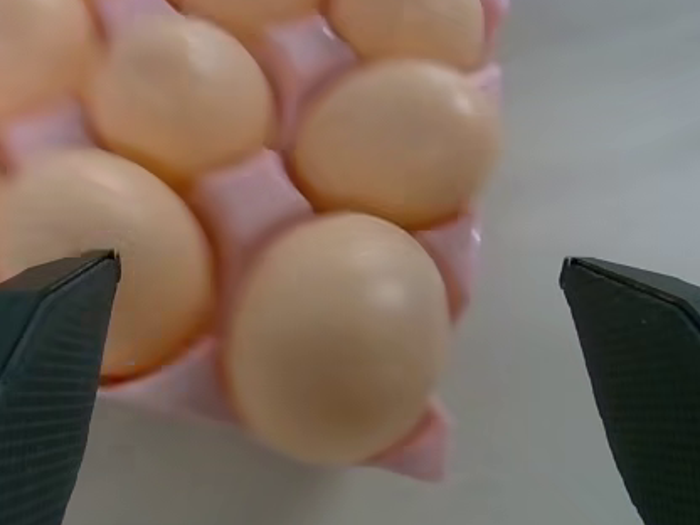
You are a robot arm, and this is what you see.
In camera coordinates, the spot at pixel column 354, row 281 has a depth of 104mm.
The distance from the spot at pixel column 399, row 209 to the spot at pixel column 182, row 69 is 48mm.
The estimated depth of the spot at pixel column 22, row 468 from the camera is 65mm.
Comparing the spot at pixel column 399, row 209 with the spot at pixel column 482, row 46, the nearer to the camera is the spot at pixel column 399, row 209.
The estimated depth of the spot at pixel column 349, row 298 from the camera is 103mm.
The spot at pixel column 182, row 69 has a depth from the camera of 121mm.
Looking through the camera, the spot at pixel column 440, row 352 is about 111mm away.
